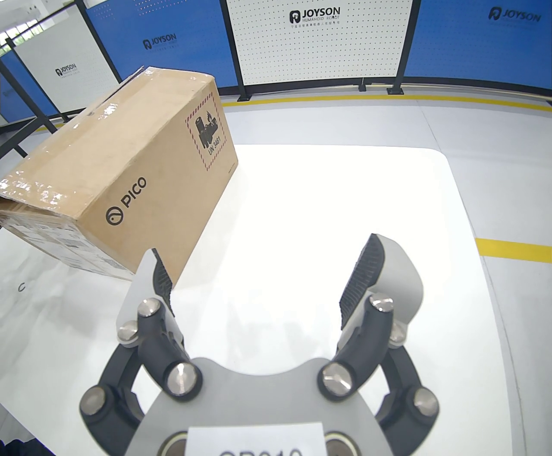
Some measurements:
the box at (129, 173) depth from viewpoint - 21 cm
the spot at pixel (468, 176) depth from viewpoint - 114 cm
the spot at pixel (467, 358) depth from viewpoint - 21 cm
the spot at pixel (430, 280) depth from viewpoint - 26 cm
